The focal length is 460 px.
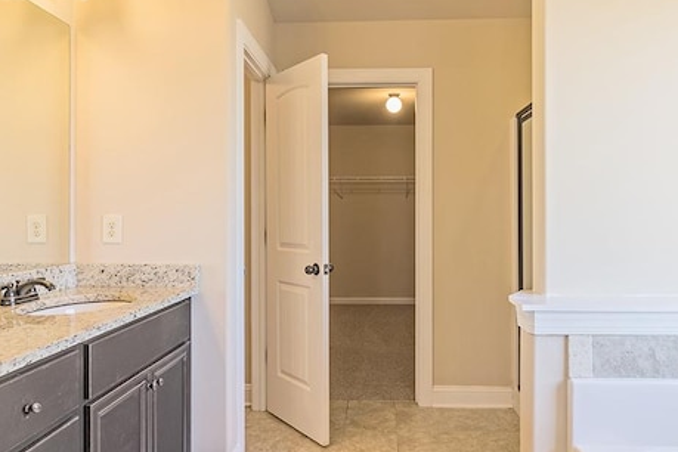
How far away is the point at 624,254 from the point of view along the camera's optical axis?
1591 mm

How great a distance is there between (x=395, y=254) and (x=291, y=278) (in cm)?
403

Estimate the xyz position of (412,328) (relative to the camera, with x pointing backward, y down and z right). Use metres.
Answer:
(-5.15, 1.14, 0.83)

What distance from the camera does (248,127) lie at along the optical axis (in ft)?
9.78

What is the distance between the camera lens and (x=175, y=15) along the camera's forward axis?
2089 millimetres

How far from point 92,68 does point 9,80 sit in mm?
355

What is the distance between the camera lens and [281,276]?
9.06 feet

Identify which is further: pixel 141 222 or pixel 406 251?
pixel 406 251

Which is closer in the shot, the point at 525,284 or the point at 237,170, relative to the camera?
the point at 237,170

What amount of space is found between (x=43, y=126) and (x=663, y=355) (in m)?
2.53

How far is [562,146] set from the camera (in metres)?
1.60

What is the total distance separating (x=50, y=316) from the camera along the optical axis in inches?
60.7

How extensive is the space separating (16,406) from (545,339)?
60.0 inches

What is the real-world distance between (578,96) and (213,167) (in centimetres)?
149

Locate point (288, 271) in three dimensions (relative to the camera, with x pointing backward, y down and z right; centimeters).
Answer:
(-269, 26, -29)

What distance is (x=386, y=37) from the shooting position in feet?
9.70

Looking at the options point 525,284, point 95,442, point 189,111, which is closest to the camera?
point 95,442

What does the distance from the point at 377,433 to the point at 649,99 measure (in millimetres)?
2074

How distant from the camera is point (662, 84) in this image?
62.1 inches

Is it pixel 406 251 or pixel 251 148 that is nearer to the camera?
pixel 251 148

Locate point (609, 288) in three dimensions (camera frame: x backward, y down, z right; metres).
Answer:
(-1.60, 0.22, 0.95)

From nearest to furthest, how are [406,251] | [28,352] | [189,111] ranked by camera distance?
[28,352], [189,111], [406,251]

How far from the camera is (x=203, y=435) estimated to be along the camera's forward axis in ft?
6.88
